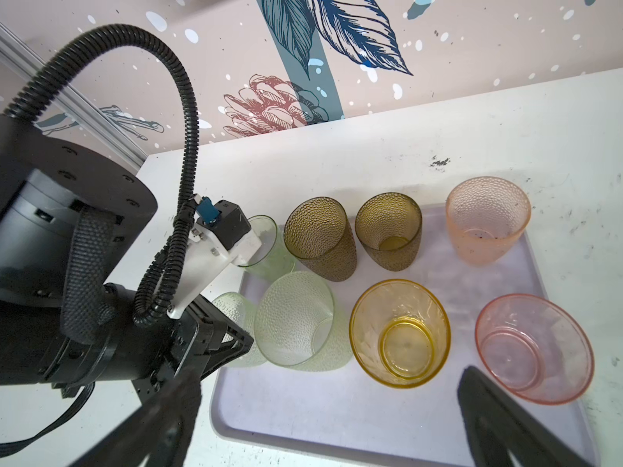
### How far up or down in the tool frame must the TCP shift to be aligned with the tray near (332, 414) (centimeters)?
The TCP, moving up or down in the end effector's frame to center on the tray near (332, 414), needs to go 21 cm down.

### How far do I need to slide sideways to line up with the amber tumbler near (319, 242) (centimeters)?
The side-to-side move that centers the gripper on the amber tumbler near (319, 242) is 1 cm to the left.

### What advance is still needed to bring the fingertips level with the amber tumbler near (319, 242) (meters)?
In the gripper's forward direction, the gap from the tips to the amber tumbler near (319, 242) measures 0.26 m.

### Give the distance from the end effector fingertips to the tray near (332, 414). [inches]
Measured from the fingertips, the tray near (332, 414) is 9 in away.

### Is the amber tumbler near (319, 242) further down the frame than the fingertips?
No.

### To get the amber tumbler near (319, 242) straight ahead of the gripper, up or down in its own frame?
For pointing at the amber tumbler near (319, 242), the required vertical shift in the gripper's own frame is down.

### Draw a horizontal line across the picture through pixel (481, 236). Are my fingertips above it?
No.

